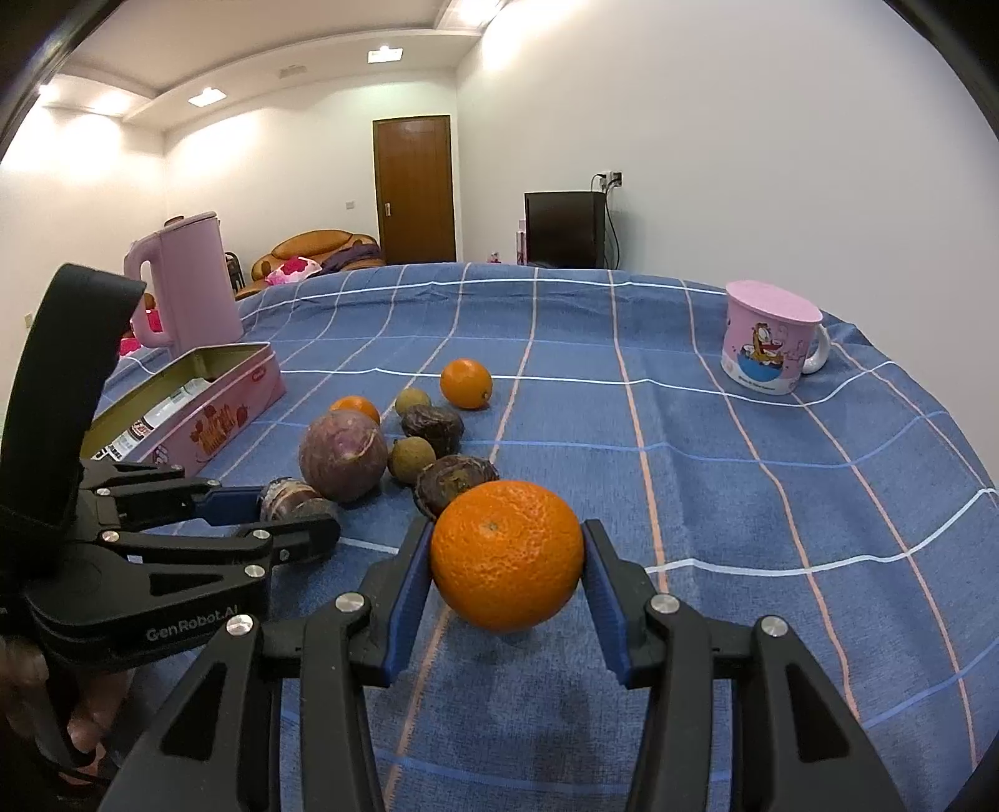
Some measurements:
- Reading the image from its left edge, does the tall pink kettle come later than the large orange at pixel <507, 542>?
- no
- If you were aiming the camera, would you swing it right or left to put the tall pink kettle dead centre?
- left
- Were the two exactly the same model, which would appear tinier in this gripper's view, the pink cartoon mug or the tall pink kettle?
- the tall pink kettle
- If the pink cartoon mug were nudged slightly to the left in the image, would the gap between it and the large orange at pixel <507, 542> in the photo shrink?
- yes
